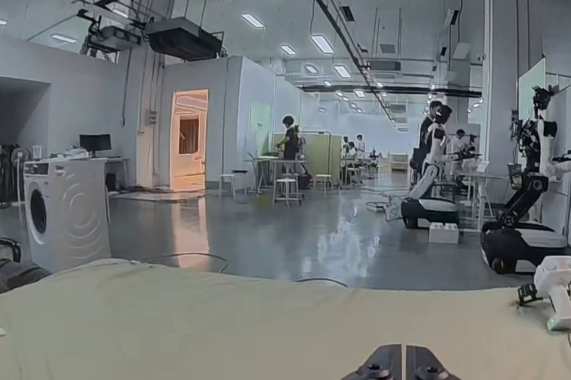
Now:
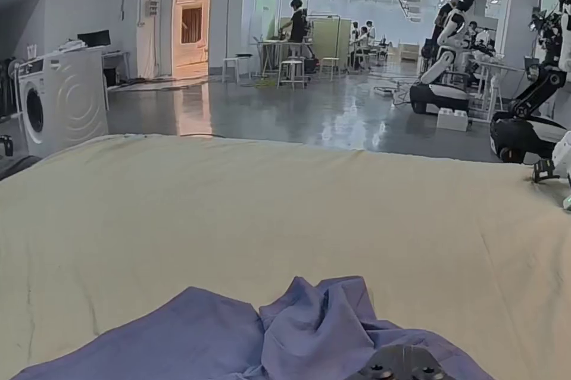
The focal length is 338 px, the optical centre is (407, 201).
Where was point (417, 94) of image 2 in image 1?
[408, 209]
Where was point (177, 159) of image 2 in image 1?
[181, 296]
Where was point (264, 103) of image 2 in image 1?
[259, 220]
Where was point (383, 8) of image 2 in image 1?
[372, 119]
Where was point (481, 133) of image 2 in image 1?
[472, 244]
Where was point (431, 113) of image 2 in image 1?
[423, 227]
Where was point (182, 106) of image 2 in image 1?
[180, 219]
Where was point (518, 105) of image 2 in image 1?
[505, 215]
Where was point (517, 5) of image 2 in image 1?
[496, 108]
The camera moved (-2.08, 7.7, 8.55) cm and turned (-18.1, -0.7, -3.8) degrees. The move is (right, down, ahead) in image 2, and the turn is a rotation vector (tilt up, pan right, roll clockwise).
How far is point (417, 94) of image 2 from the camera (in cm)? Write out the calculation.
Same point in image 1: (408, 209)
Lens distortion: small
With the camera's turn undone = (408, 209) rotated by (18.1, 0.7, 3.8) degrees = (415, 100)
Disparity in y = 100 - 94 = 6 px, too small to triangulate
Depth ≈ 387.2 cm
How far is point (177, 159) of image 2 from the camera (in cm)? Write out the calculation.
Same point in image 1: (181, 296)
Lens distortion: too large to triangulate
Depth ≈ 76.9 cm
